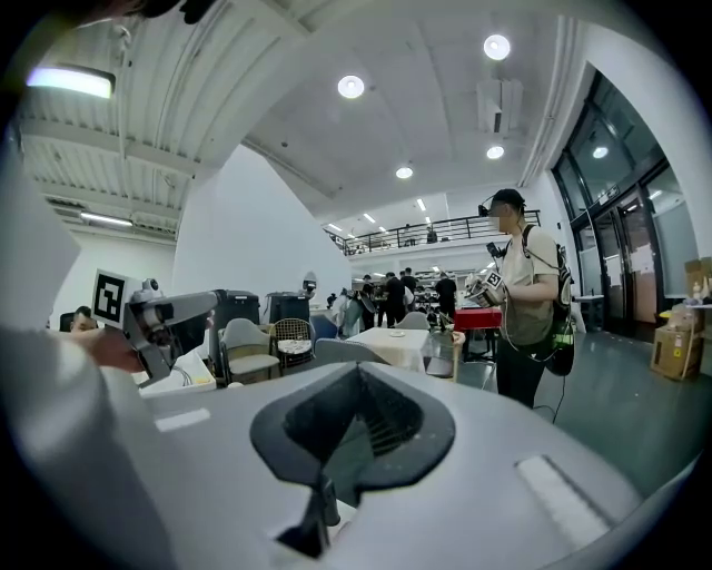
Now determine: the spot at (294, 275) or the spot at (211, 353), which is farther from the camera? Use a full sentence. For the spot at (294, 275) versus the spot at (211, 353), the deeper object is the spot at (294, 275).
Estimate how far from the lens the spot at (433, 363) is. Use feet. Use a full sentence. The camera sees the spot at (433, 363) at a depth of 4.2 ft.
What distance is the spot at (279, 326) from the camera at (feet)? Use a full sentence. The distance between the lens and the spot at (279, 326) is 6.2 ft.
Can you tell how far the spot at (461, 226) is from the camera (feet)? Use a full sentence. Looking through the camera, the spot at (461, 226) is about 16.6 ft away.
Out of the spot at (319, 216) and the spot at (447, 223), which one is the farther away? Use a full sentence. When the spot at (319, 216) and the spot at (447, 223) are compared by camera distance, the farther is the spot at (319, 216).
